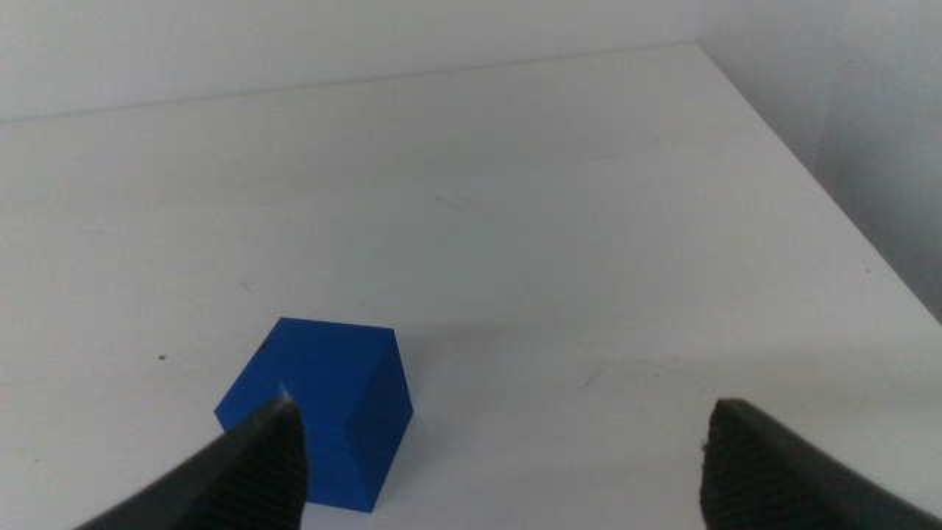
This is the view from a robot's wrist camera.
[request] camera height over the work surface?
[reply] It's 217mm up.
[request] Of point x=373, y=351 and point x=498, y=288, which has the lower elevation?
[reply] It's point x=498, y=288.
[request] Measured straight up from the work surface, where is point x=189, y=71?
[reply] It's 27mm up.
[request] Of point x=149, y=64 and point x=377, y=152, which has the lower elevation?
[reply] Point x=377, y=152 is lower.
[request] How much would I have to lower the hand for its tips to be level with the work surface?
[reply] The tips are 120mm up.
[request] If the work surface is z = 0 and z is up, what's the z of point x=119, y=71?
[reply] It's 35mm up.
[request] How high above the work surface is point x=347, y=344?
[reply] It's 50mm up.
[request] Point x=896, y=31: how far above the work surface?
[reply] It's 16mm up.
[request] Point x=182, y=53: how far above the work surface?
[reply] Its height is 44mm.
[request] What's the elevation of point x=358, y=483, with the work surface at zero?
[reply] Its height is 18mm.
